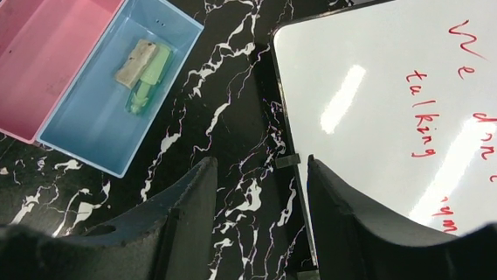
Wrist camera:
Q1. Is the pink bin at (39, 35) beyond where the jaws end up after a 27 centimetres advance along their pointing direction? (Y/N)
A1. N.

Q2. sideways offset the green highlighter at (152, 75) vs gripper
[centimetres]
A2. From here, 11.9 centimetres left.

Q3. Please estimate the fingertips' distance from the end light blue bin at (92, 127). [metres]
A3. 0.269 metres from the fingertips.

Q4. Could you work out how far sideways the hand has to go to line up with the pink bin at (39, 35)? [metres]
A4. 0.223 metres left, approximately.

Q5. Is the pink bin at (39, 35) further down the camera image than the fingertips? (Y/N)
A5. N.

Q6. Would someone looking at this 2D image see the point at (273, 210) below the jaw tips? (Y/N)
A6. Y.

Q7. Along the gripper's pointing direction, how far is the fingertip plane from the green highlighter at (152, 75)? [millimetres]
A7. 199 millimetres more.

